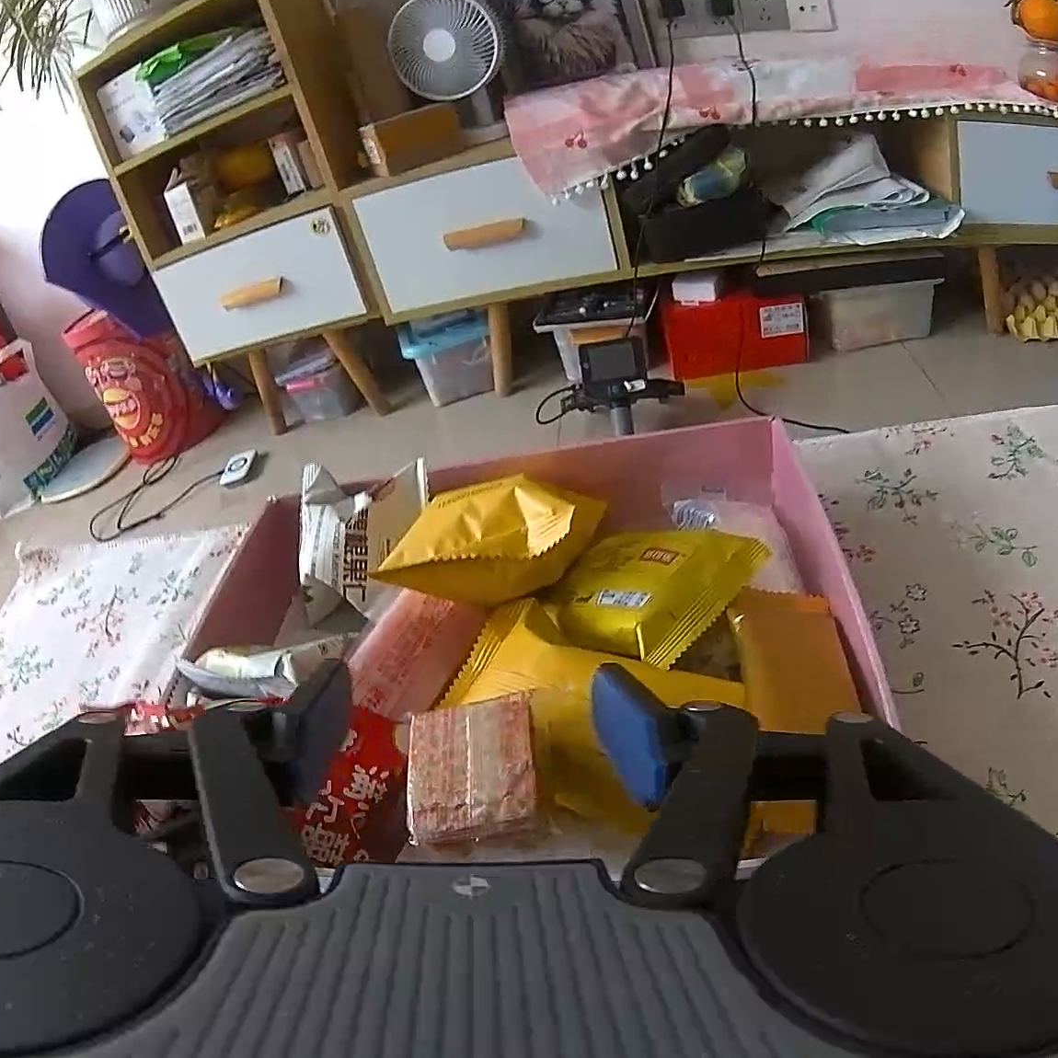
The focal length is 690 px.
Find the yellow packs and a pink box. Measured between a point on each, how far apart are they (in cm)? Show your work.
Yellow packs: at (490, 539), depth ≈ 22.5 cm
Pink box: at (822, 525), depth ≈ 22.1 cm
Offset in the image plane ≈ 11.8 cm
Depth offset = 22.5 − 22.1 = 0.4 cm
Straight-line distance = √(offset in the image plane² + depth offset²) = √(11.8² + 0.4²) = 11.8 cm
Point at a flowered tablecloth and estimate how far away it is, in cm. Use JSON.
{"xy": [1042, 562], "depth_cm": 22.2}
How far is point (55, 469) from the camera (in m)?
1.512
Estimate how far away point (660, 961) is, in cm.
4.5
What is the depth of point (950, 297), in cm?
98.9
